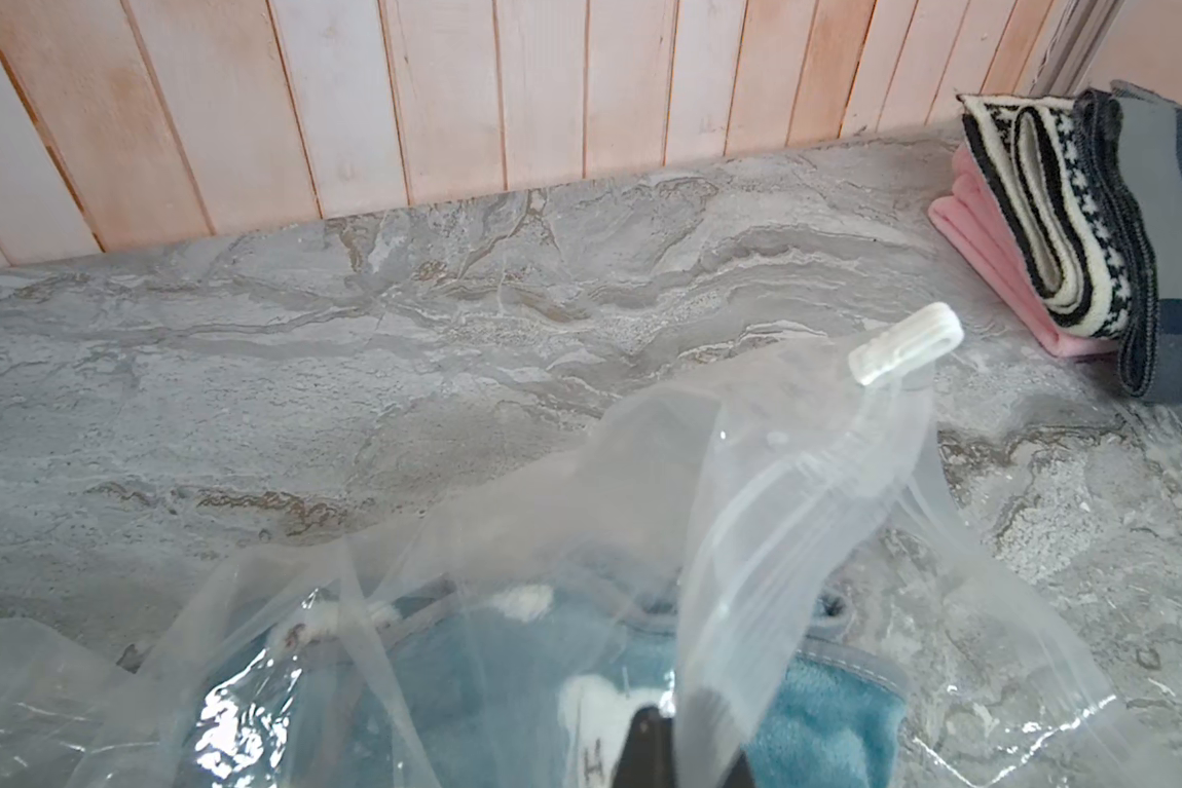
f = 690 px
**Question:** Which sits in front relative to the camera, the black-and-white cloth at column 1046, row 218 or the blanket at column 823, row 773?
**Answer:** the blanket

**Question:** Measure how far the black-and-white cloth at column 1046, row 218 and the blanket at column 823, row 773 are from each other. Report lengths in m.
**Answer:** about 0.362 meters

